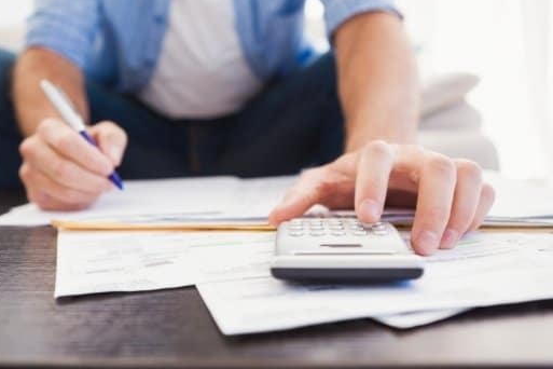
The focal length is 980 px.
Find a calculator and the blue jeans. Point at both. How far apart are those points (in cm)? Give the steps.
Calculator: pixel (343, 251), depth ≈ 62.1 cm
Blue jeans: pixel (152, 136), depth ≈ 128.2 cm
Gap in the image plane ≈ 19.2 cm
Depth gap = 128.2 − 62.1 = 66.1 cm
Total distance = √(gap in the image plane² + depth gap²) = √(19.2² + 66.1²) = 68.8 cm
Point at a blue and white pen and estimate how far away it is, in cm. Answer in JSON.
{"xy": [72, 118], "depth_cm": 87.9}
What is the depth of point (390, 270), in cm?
61.0
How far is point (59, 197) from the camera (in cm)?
86.4
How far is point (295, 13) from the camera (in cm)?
129.0
